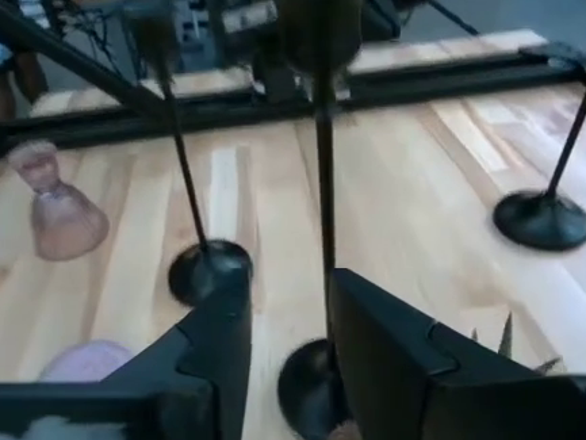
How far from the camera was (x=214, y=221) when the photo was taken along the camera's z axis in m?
0.399

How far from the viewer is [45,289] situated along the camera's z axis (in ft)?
1.137

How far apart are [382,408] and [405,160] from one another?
15.71 inches

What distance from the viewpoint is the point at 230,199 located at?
16.62 inches

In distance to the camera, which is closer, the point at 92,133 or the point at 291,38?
the point at 291,38

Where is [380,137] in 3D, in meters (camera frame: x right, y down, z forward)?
(0.095, -0.090, 0.490)

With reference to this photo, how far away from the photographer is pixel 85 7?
51.44 inches

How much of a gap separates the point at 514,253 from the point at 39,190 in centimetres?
38.4

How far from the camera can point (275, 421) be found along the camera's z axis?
259mm

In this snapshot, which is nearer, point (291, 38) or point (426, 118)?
point (291, 38)

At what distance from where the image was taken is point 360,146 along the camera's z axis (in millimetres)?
479

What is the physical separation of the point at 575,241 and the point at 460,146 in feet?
0.508

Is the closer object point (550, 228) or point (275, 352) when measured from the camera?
point (275, 352)

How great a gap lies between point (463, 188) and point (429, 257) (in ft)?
0.320

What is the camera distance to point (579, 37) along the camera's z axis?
276.3 cm

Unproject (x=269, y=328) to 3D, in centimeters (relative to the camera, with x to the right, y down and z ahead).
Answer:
(-1.7, 7.6, 30.9)

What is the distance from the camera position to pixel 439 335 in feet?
0.243
